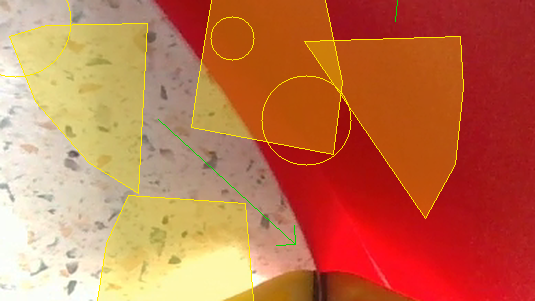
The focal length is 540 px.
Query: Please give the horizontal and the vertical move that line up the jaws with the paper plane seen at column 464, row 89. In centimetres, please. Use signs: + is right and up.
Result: (+2.8, +2.7)
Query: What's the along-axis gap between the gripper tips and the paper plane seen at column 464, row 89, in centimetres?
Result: 2.9
